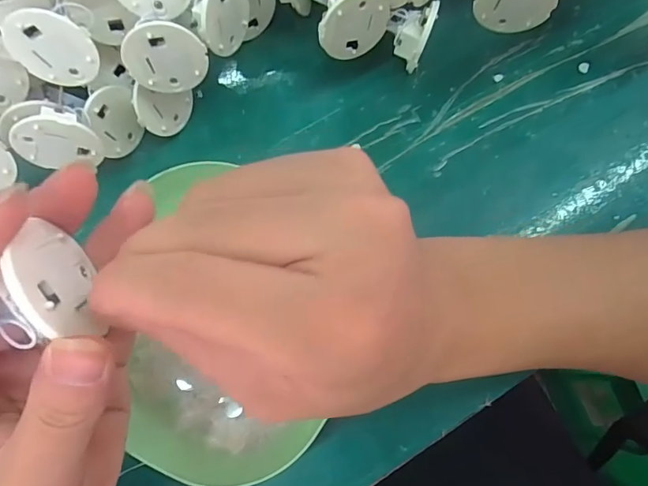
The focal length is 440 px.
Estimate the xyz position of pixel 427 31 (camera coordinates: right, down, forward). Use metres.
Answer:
(0.057, -0.115, 0.242)

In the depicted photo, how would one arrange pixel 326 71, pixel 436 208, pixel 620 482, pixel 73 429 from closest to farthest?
pixel 73 429 < pixel 436 208 < pixel 326 71 < pixel 620 482

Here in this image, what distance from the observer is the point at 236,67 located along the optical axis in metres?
0.28

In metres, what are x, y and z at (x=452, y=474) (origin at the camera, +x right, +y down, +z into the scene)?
(0.120, 0.214, 0.386)

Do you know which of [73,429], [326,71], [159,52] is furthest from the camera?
[326,71]

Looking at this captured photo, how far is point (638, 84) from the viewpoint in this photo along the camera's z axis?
0.868ft

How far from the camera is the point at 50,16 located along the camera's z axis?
0.21m

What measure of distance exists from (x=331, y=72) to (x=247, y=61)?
0.05 m

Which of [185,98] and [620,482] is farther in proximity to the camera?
[620,482]

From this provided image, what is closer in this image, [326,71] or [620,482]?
[326,71]

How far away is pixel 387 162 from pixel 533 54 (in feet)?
0.39

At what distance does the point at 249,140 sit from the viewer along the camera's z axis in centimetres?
28.0

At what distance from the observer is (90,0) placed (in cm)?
23.7

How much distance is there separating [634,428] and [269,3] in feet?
1.47

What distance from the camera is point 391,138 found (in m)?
0.27

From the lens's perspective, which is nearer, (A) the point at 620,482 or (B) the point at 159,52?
(B) the point at 159,52

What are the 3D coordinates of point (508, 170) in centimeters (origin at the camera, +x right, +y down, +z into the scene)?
(10.9, -4.3, 25.3)

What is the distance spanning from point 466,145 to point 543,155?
46mm

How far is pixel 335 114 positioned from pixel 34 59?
0.510 ft

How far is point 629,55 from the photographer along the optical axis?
269mm

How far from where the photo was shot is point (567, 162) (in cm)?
25.4

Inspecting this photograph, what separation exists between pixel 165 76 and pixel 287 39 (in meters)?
0.09

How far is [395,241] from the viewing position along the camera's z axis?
4.17 inches
